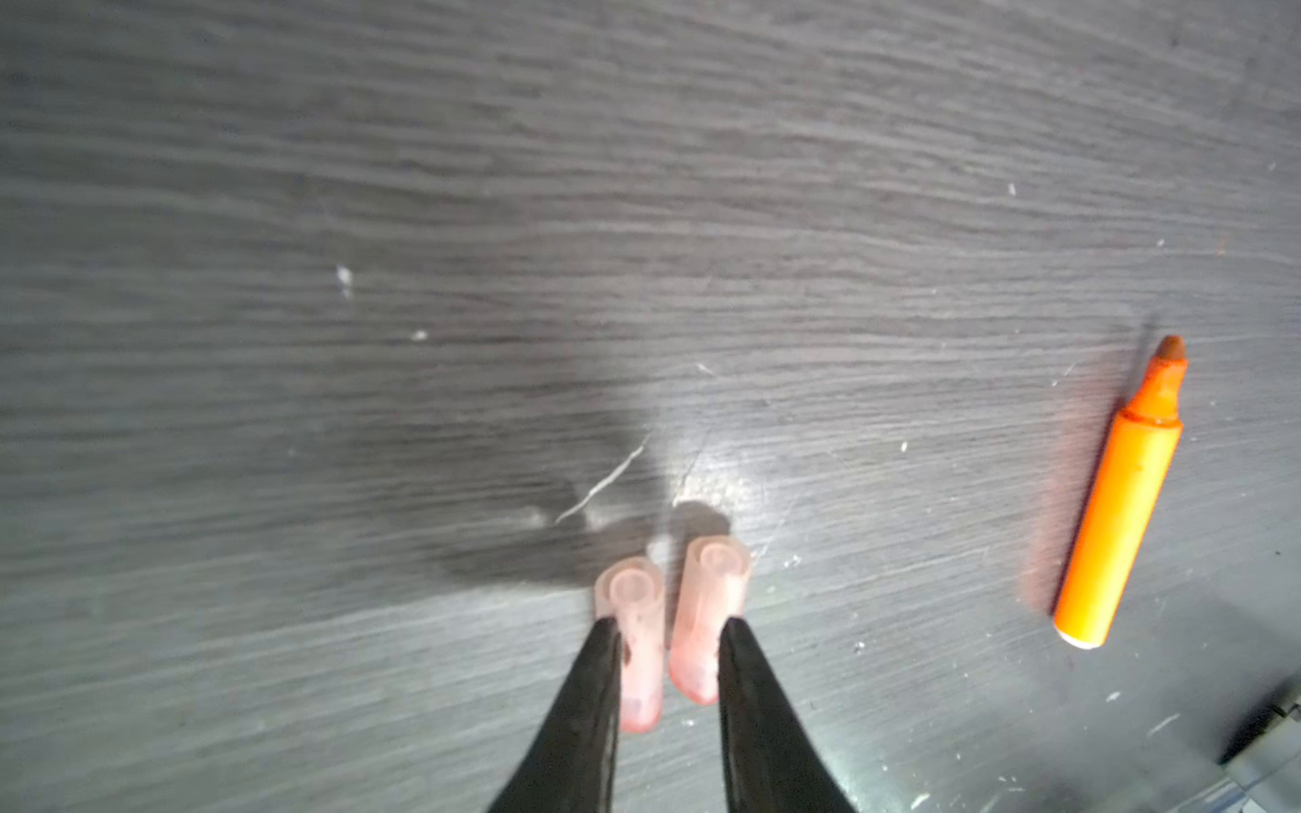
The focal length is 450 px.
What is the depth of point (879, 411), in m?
0.12
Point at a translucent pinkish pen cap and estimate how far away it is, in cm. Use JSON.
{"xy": [715, 571], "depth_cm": 10.3}
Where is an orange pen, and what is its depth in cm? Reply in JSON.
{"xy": [1145, 427], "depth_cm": 14.5}
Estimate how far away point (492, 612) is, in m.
0.10
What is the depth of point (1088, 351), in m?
0.14
